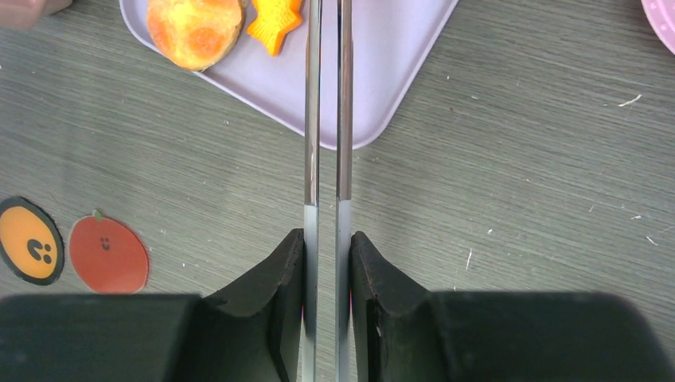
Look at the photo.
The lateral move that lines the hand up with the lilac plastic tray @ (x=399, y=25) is 5 cm right.
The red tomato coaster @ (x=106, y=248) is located 27 cm from the end effector's fingertips.
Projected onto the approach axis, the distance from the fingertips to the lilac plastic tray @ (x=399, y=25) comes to 15 cm.
